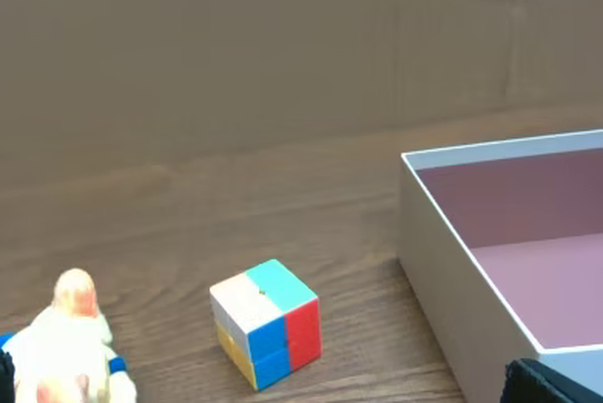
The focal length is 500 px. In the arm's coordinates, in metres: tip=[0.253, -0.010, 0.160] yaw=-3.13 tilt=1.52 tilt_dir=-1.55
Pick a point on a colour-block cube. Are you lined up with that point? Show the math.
Colour-block cube: at (264, 303)
Where the gripper would land if lowered vertically: below the image
Error right in the image: about -0.009 m
Error up in the image: about 0.157 m
Image right, in the arm's axes = (cos(yaw), sin(yaw)) = (cos(-3.13), sin(-3.13)) = (-1.000, -0.012)
Image up, in the arm's axes = (-sin(yaw), cos(yaw)) = (0.012, -1.000)
Move = error right * image right + error up * image up = -0.009 * (-1.000, -0.012) + 0.157 * (0.012, -1.000) = (0.011, -0.157) m
Target = tip + move = (0.253, -0.010) + (0.011, -0.157) = (0.264, -0.167) m
Length of the move = sqrt(0.011^2 + (-0.157)^2) = 0.157 m
Lined up (within 0.02 m)? 0.157 >= 0.02, so no
